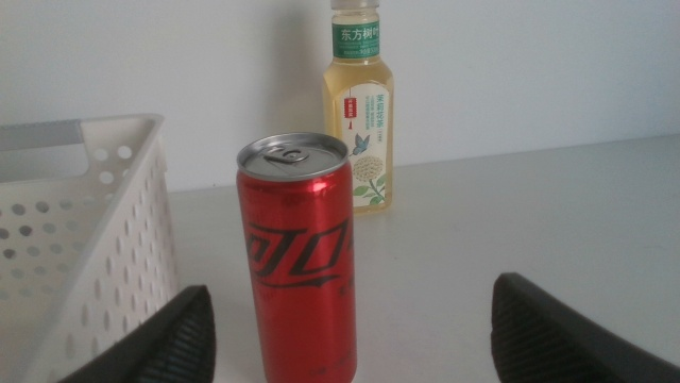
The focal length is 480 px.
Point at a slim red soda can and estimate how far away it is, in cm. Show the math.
Location: (301, 270)
Endpoints: (248, 260), (353, 256)
Apparent size = √((353 - 248)² + (260 - 256)²) = 105 px
Real size ≈ 5.4 cm
Distance = focal length × real size / apparent size = 480 × 5.4 / 105 = 24.7 cm
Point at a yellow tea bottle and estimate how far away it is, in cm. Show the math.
Location: (361, 106)
Endpoints: (324, 107), (392, 107)
Apparent size = 392 - 324 = 68 px
Real size ≈ 6.1 cm
Distance = focal length × real size / apparent size = 480 × 6.1 / 68 = 43.1 cm
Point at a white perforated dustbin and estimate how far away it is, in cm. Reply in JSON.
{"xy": [73, 239], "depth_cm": 35.1}
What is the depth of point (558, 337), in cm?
8.7
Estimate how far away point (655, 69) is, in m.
0.561
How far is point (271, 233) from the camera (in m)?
0.224
